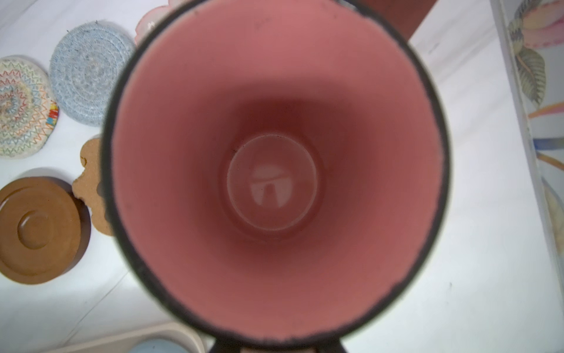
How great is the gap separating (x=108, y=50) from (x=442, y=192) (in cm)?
31.2

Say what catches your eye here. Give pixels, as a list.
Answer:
- pink mug (275, 76)

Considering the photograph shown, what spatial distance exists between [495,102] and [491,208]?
0.352ft

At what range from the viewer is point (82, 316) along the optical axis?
222 millimetres

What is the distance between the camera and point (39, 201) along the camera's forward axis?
21.5cm

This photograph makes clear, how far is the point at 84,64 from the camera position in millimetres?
220

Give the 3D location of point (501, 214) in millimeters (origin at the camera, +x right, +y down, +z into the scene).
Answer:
(246, 47, 213)

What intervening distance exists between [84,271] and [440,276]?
0.395 meters

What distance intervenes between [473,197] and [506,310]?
0.118 m

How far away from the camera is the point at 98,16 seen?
0.742 ft

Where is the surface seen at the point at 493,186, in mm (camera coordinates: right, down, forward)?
(238, 20, 214)

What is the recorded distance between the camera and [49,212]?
0.216 m

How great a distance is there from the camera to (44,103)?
0.221 meters

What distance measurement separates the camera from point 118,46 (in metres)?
0.219

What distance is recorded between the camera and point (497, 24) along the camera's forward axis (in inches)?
8.51
